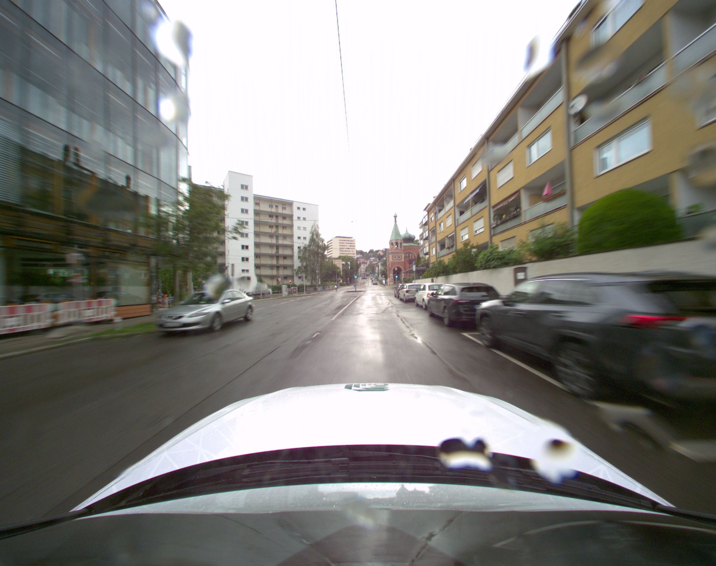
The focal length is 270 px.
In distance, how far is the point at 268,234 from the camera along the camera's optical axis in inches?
2780

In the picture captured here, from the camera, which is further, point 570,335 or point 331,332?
point 331,332

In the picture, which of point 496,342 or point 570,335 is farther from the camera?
point 496,342

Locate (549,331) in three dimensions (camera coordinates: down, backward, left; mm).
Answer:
(757, -4084, -2842)

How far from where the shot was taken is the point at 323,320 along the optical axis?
12164mm

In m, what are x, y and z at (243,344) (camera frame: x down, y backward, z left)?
(1.80, -7.78, 3.46)

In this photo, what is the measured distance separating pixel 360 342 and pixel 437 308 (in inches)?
178

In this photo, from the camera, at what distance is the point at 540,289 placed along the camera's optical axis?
464cm

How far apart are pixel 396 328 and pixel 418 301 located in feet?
23.7

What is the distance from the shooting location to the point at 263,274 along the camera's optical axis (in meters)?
70.6

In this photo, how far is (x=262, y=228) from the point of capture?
70925 millimetres

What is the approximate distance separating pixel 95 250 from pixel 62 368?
283 inches

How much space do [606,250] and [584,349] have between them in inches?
304

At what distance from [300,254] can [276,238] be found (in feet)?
24.8

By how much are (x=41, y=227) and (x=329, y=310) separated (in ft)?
40.0

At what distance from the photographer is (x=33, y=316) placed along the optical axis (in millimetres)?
8825

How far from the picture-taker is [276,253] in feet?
238

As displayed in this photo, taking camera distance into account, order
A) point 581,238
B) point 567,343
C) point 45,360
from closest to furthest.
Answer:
point 567,343
point 45,360
point 581,238

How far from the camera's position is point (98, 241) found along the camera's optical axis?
36.4 ft

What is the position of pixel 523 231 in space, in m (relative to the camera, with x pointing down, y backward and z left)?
(-3.40, -18.51, -11.08)

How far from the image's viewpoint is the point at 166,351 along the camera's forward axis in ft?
23.9

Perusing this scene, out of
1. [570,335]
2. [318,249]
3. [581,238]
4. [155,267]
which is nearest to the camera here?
[570,335]

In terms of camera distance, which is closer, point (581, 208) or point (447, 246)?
point (581, 208)
